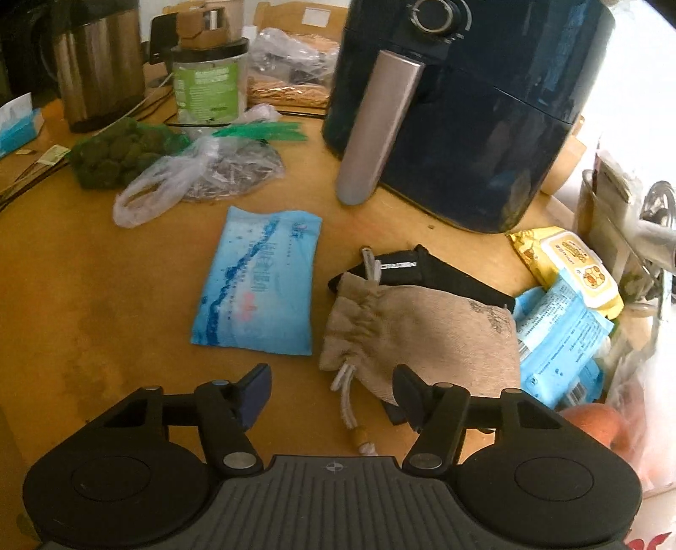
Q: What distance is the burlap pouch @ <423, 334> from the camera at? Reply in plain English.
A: From where the picture was taken, the burlap pouch @ <423, 334> is about 179mm away.
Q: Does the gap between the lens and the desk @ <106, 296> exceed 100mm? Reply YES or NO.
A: YES
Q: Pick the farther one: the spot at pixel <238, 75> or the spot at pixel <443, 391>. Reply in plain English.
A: Of the spot at pixel <238, 75> and the spot at pixel <443, 391>, the more distant from the viewpoint is the spot at pixel <238, 75>.
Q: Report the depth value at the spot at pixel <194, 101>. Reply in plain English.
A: The scene depth at the spot at pixel <194, 101> is 286mm.
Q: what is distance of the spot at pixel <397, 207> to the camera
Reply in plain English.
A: The spot at pixel <397, 207> sits 291mm from the camera.
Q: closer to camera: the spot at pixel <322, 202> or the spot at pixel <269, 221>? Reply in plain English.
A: Of the spot at pixel <322, 202> and the spot at pixel <269, 221>, the lower depth value goes to the spot at pixel <269, 221>.
